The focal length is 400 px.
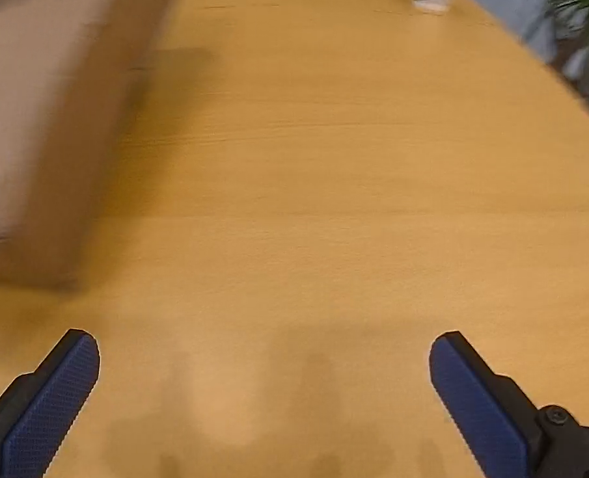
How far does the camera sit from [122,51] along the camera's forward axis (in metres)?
0.230

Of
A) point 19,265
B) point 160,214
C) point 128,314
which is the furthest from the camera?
point 160,214

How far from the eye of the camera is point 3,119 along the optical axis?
25.3cm

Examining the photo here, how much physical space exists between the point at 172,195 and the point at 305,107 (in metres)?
0.147

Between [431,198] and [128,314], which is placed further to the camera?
[431,198]

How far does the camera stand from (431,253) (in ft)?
0.819

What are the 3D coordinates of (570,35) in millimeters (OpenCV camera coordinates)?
(982, -671, 1013)

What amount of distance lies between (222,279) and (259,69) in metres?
0.245

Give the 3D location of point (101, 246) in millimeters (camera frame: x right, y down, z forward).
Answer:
(-121, 6, 233)

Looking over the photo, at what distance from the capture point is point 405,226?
26.2cm

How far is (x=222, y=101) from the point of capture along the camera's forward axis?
0.340 metres

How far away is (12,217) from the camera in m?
0.144

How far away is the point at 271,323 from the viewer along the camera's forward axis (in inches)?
8.55

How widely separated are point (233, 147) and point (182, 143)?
43 millimetres

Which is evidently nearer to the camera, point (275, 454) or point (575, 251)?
point (275, 454)

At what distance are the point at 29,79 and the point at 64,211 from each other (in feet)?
0.593

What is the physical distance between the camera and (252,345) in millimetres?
208

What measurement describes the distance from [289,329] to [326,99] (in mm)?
224

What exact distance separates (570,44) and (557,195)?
1.225 meters

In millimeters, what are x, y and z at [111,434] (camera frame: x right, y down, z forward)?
(-88, 99, 166)

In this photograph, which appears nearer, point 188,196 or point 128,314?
point 128,314

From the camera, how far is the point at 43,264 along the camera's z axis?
173 mm

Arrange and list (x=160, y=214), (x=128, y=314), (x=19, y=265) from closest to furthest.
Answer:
(x=19, y=265) < (x=128, y=314) < (x=160, y=214)
